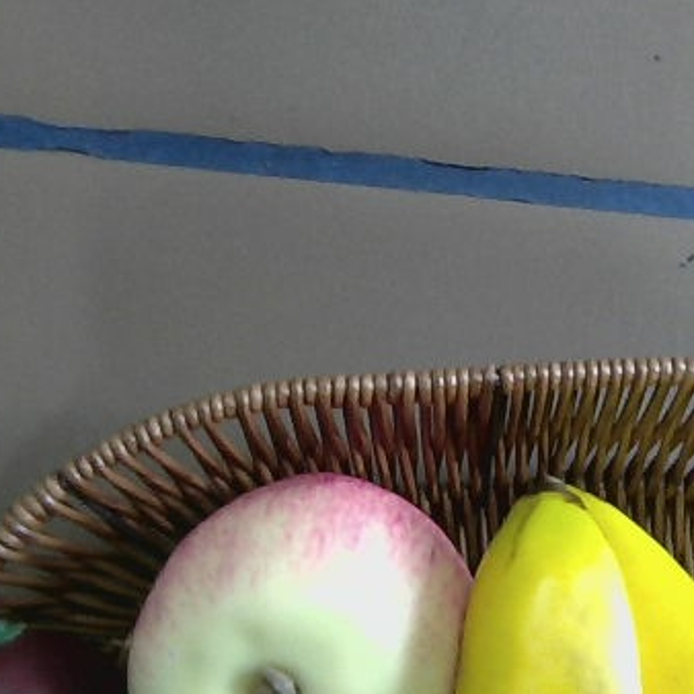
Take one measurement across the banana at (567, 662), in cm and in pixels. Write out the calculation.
Real span ≈ 3.6 cm
Endpoints: (460, 662), (637, 662)
Span in pixels = 637 - 460 = 177 px
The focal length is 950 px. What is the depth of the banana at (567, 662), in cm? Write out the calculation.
Depth = focal length × real span / span in pixels = 950 × 3.6 / 177 = 19.3 cm
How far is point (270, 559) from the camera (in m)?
0.20
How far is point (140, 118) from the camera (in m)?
0.28
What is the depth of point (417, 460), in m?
0.26
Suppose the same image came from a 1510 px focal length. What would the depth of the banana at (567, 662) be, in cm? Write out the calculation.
Depth = focal length × real span / span in pixels = 1510 × 3.6 / 177 = 30.7 cm
